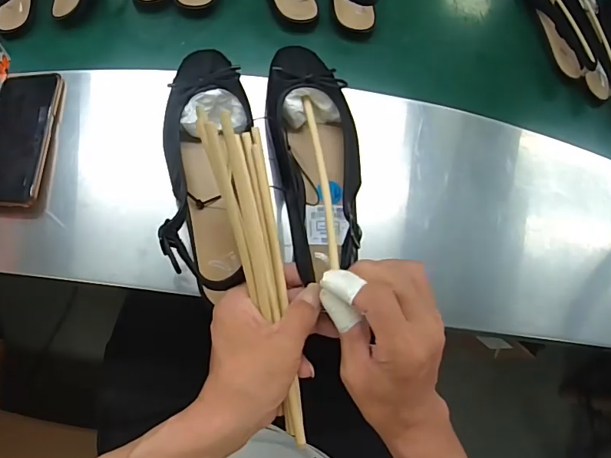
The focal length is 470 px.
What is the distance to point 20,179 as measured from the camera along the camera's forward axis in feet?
1.524

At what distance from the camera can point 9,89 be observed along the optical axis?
45.7 centimetres

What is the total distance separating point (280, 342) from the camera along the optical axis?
12.85 inches

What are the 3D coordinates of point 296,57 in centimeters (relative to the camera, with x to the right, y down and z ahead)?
(0.0, -17.4, 46.2)

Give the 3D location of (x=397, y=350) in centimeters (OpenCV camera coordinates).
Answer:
(6.5, 7.8, 31.0)

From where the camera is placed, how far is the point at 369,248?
155.4cm

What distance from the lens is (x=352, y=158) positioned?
0.454 m

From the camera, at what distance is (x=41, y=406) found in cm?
106.5

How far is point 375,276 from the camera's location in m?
0.335

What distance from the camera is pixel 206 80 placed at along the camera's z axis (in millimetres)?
434

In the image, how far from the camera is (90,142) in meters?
1.437
